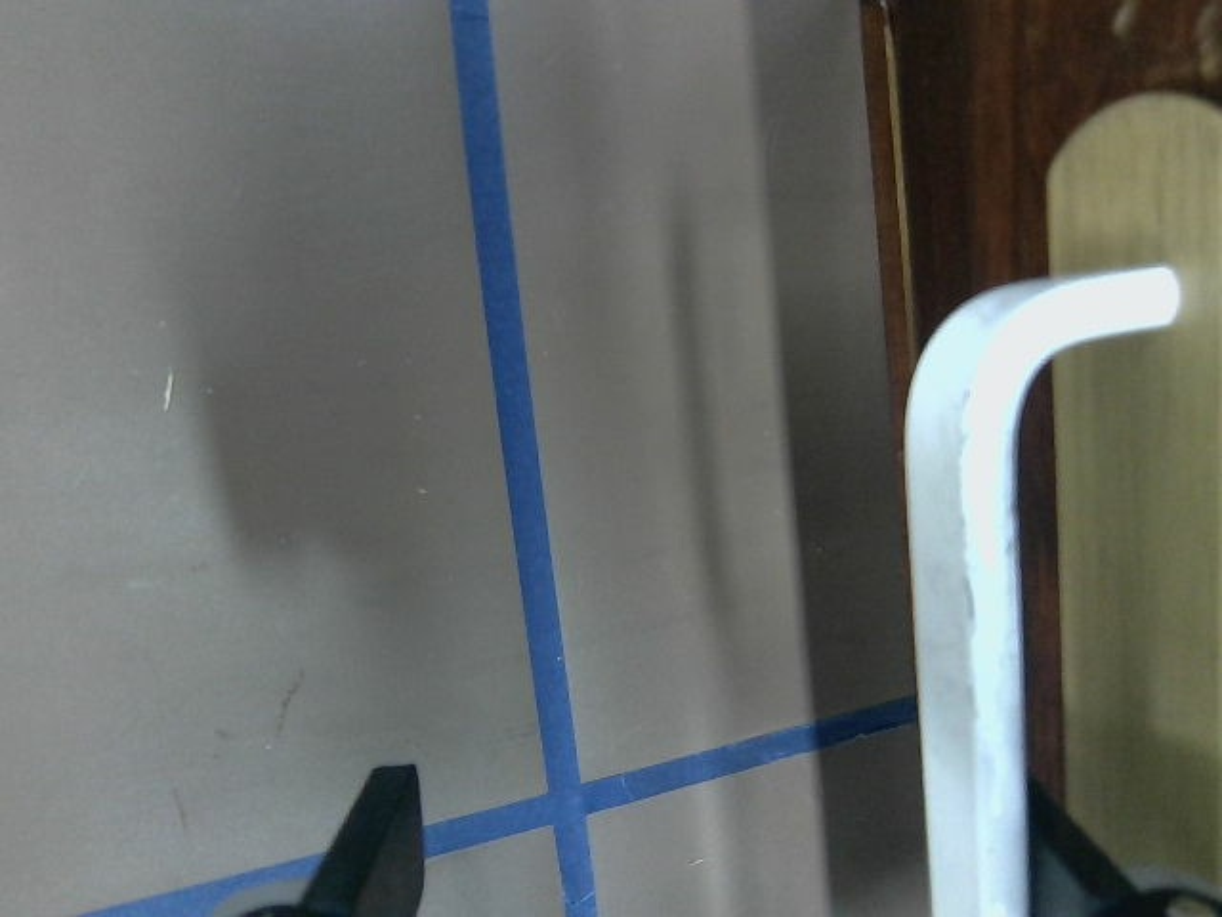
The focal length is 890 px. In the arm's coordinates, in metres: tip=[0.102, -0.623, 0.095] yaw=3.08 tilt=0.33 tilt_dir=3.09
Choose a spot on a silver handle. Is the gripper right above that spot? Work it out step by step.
Silver handle: pixel (963, 572)
Spot straight below the gripper: (549, 629)
Error right in the picture: about 0.028 m
Error up in the picture: about 0.044 m
Picture right, in the arm's axes = (cos(yaw), sin(yaw)) = (cos(3.08), sin(3.08)) = (-0.998, 0.062)
Picture up, in the arm's axes = (-sin(yaw), cos(yaw)) = (-0.062, -0.998)
Move = error right * picture right + error up * picture up = 0.028 * (-0.998, 0.062) + 0.044 * (-0.062, -0.998) = (-0.031, -0.042) m
New position = tip + move = (0.102, -0.623) + (-0.031, -0.042) = (0.071, -0.665) m
Distance to move = sqrt((-0.031)^2 + (-0.042)^2) = 0.052 m
Lined up (within 0.02 m)? 0.052 >= 0.02, so no
